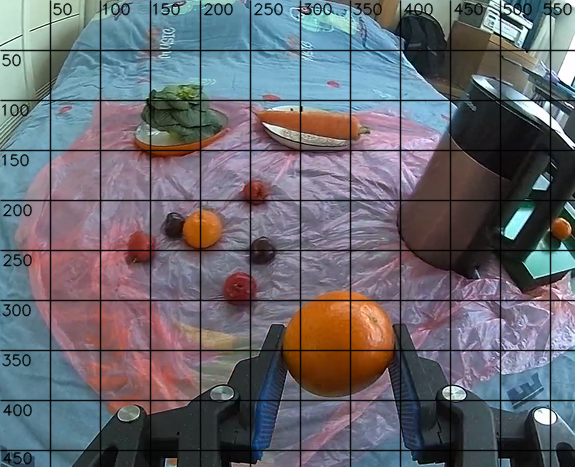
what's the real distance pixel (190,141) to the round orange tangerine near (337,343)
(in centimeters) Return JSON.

{"result_cm": 48.0}

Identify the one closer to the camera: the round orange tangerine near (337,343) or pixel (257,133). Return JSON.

{"result": "round orange tangerine near (337,343)"}

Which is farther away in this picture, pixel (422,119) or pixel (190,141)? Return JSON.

{"result": "pixel (422,119)"}

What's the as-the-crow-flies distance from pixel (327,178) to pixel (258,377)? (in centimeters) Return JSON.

{"result_cm": 40.7}

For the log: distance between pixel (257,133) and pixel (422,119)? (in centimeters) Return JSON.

{"result_cm": 49.5}

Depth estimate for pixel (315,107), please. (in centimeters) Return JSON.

{"result_cm": 69.5}

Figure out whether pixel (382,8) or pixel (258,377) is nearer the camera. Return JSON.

{"result": "pixel (258,377)"}

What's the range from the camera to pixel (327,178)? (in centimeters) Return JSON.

{"result_cm": 46.5}

